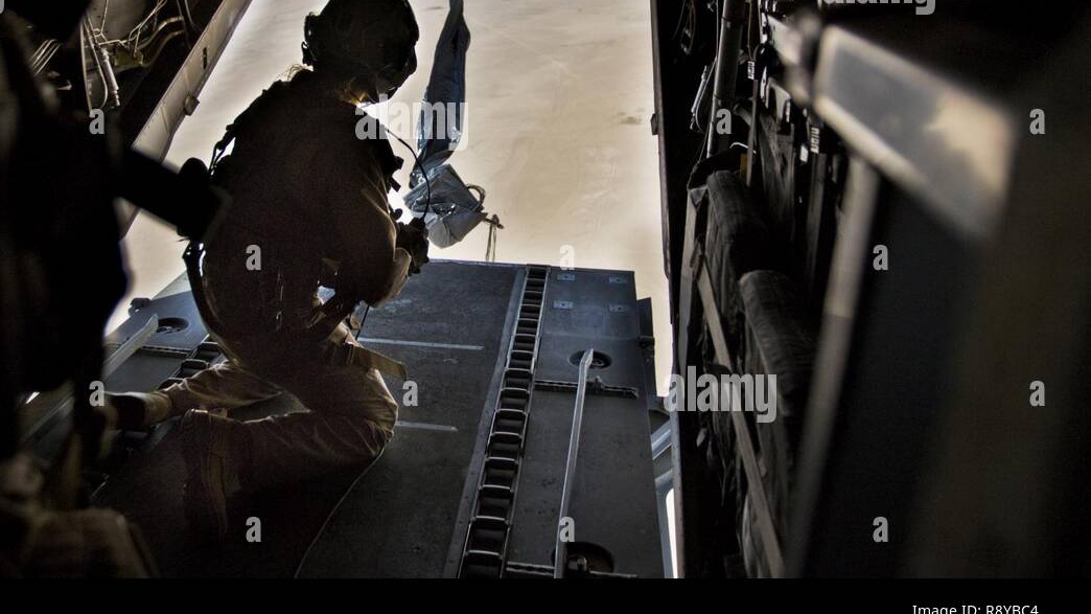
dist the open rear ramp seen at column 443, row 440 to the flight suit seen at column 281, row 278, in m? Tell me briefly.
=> roughly 0.77 meters
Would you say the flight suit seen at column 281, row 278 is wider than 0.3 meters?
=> Yep.
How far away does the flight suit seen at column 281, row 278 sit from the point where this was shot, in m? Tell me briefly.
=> About 2.81 meters from the camera.
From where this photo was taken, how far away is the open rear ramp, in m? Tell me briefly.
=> Looks like 3.17 meters.
